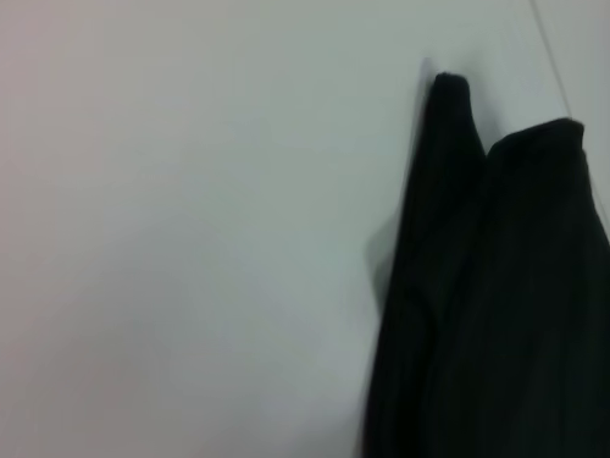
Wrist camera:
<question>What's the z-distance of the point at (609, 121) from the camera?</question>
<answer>50.9 centimeters</answer>
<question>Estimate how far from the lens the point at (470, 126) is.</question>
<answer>28.6 centimeters</answer>
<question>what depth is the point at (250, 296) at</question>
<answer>16.7 centimeters</answer>
